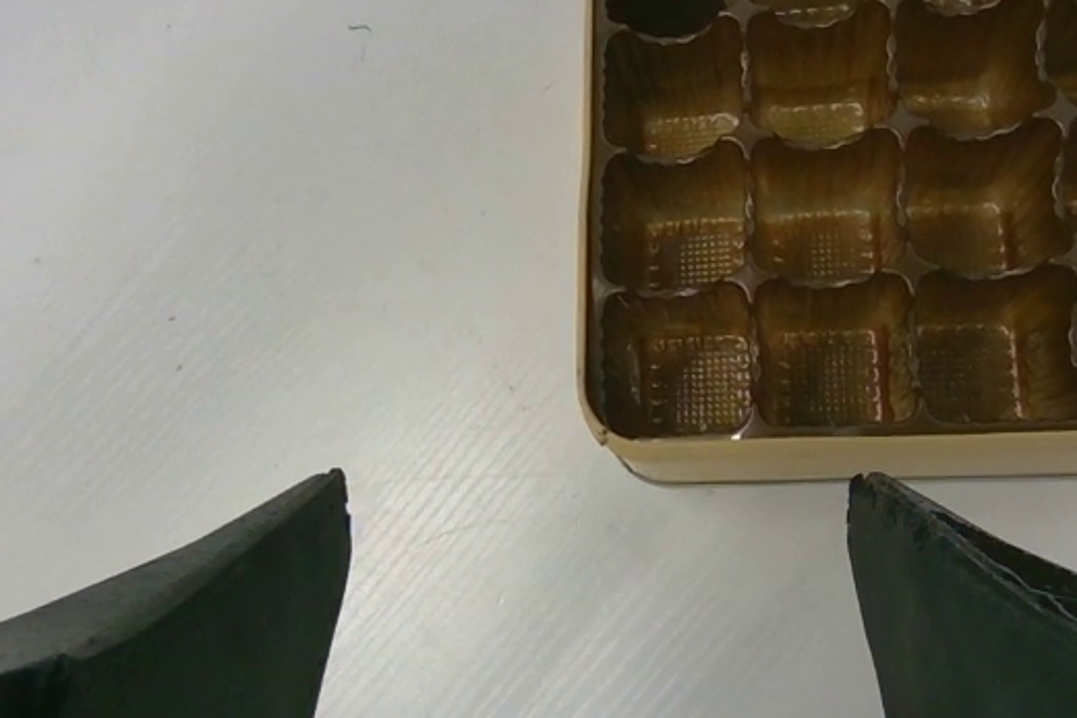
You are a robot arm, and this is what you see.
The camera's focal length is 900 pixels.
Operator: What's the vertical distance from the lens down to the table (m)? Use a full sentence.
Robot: The camera is 0.288m above the table.
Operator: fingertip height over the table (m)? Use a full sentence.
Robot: The fingertips are 0.141m off the table.
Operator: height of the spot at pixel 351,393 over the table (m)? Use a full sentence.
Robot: Relative to the table, the height of the spot at pixel 351,393 is 0.000m.
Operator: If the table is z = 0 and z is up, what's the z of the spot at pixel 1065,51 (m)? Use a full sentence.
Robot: The spot at pixel 1065,51 is 0.031m above the table.
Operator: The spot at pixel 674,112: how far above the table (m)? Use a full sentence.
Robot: Measured up from the table, the spot at pixel 674,112 is at 0.018m.
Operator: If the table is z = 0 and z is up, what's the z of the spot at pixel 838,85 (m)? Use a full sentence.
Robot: Relative to the table, the height of the spot at pixel 838,85 is 0.023m.
